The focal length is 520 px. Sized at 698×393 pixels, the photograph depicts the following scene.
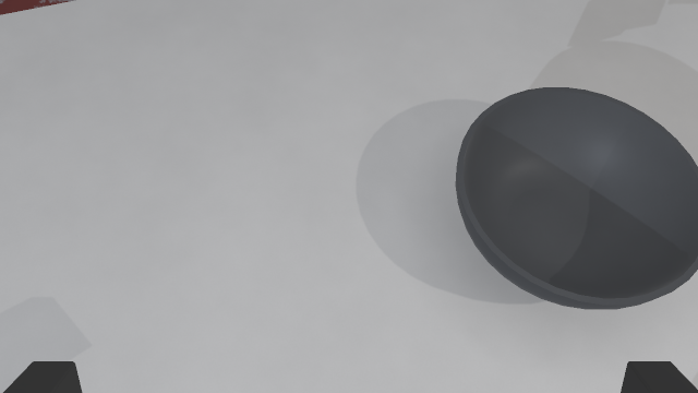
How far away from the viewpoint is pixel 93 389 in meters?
0.25

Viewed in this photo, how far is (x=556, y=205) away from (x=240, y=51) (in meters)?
0.23

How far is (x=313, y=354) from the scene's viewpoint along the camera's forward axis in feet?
0.84

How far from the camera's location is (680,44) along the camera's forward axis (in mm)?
369

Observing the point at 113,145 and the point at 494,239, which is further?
the point at 113,145

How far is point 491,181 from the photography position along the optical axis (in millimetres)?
297

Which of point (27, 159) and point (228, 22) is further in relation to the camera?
point (228, 22)

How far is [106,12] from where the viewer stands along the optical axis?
373mm

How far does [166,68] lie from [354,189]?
155 mm

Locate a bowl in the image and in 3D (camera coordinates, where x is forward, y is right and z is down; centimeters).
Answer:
(579, 199), at (30.0, 13.2, 0.2)

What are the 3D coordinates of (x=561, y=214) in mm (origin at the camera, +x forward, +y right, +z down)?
(295, 119, 10)

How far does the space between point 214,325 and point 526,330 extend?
0.518 ft

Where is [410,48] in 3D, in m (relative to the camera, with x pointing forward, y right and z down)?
(0.362, 0.043, -0.102)

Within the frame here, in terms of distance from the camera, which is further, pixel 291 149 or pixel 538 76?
pixel 538 76

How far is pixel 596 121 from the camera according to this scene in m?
0.29

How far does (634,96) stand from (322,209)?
22.1 centimetres

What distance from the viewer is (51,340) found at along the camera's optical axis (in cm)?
25.8

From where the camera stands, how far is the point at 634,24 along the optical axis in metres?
0.38
